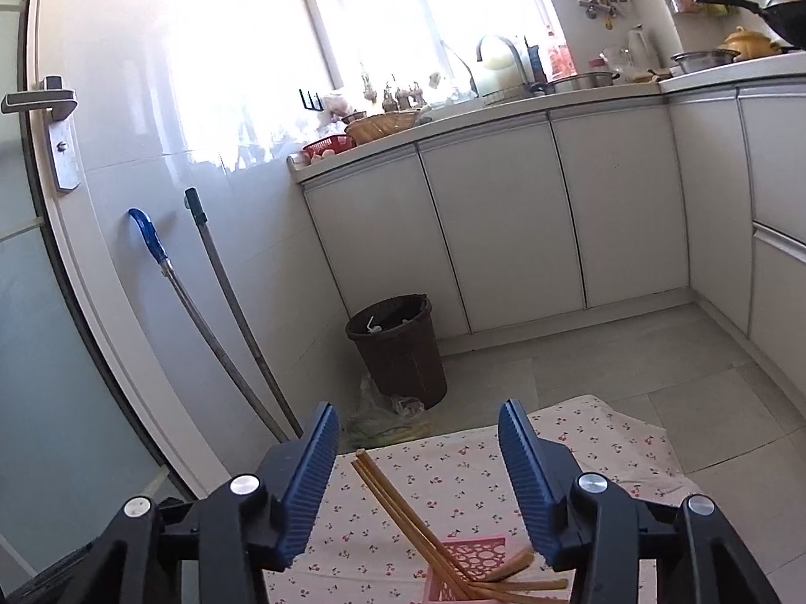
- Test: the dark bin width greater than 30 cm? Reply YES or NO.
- NO
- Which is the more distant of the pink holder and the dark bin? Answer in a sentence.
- It's the dark bin.
